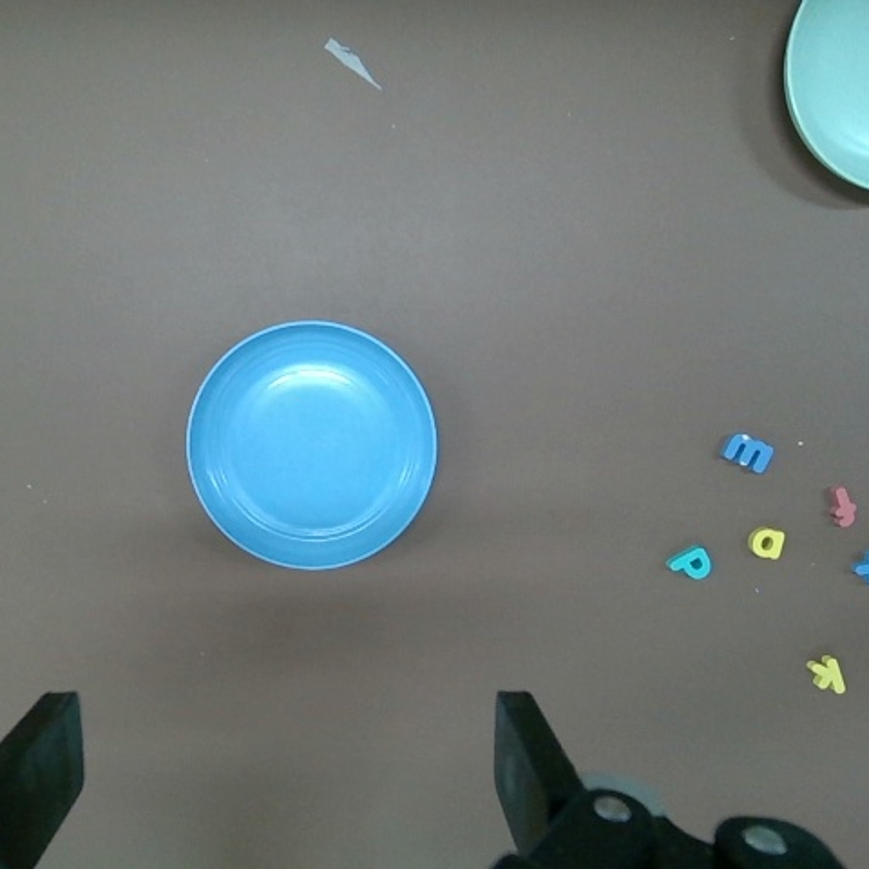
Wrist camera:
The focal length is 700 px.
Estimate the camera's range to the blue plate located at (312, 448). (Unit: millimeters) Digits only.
575
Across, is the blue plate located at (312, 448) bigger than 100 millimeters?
Yep.
